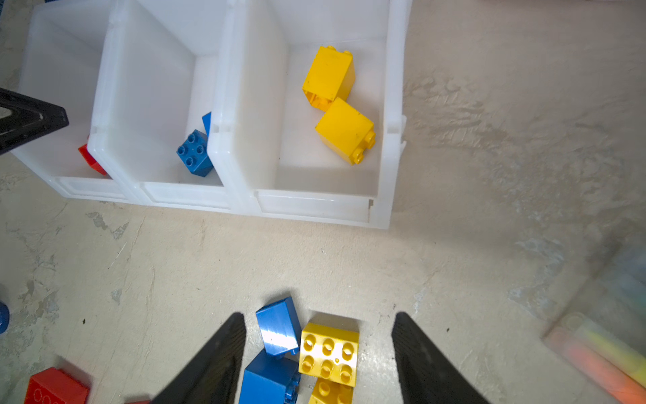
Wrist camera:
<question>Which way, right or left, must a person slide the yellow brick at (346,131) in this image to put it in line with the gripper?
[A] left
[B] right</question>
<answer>A</answer>
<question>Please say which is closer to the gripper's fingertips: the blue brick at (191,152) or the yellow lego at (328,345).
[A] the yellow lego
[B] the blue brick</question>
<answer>A</answer>
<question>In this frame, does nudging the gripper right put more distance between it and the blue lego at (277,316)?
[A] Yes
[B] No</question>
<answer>A</answer>
